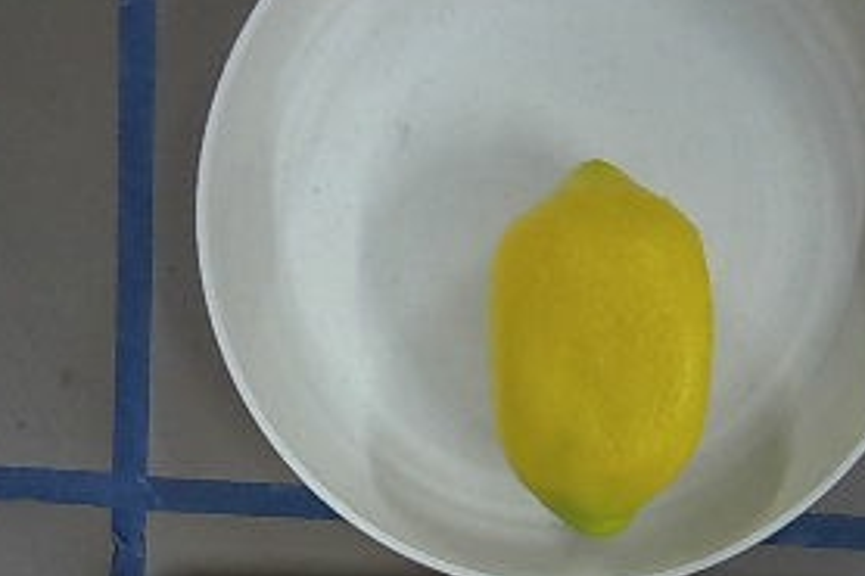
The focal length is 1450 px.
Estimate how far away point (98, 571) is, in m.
0.419
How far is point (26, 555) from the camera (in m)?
0.418
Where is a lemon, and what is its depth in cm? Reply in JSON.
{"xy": [605, 344], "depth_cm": 35.3}
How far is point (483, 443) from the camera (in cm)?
40.9
